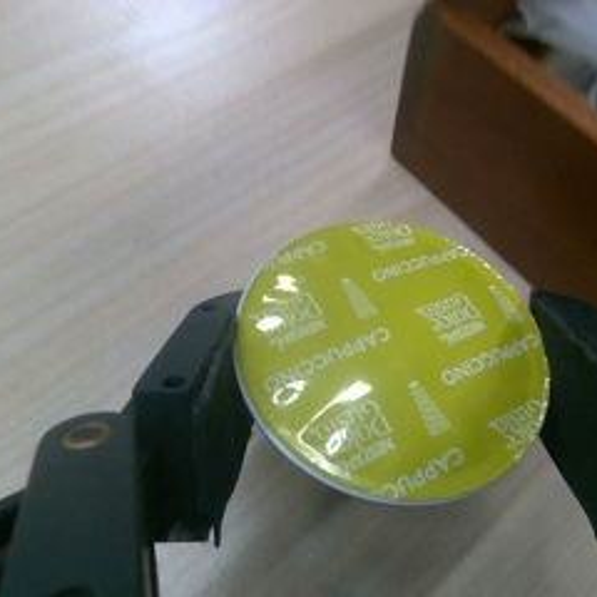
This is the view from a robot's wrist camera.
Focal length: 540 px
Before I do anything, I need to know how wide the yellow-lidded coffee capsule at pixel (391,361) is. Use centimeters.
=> about 4.7 cm
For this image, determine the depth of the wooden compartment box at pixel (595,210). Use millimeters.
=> about 115 mm
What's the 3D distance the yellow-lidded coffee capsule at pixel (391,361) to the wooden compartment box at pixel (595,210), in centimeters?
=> about 6.7 cm
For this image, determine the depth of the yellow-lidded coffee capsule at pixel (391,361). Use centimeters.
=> about 7.7 cm
